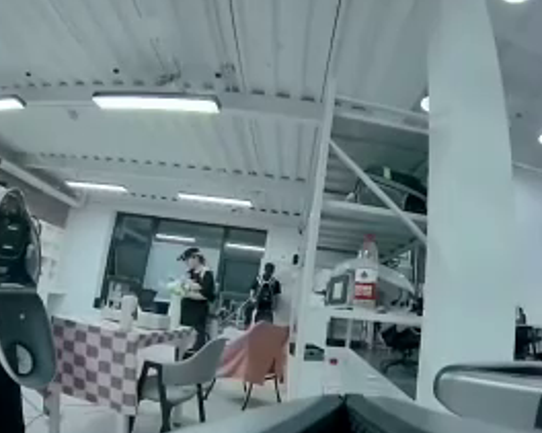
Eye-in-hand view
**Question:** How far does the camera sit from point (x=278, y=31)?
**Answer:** 2.23 meters

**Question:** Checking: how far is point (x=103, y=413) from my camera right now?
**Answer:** 2.08 meters

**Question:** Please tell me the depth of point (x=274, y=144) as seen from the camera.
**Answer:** 3.89 meters

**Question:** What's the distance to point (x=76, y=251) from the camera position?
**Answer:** 5.56 meters

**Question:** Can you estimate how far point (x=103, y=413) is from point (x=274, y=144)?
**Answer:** 3.31 meters

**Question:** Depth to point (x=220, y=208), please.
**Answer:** 5.46 meters

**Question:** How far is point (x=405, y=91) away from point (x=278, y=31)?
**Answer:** 1.20 meters

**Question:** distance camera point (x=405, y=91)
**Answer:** 2.48 meters

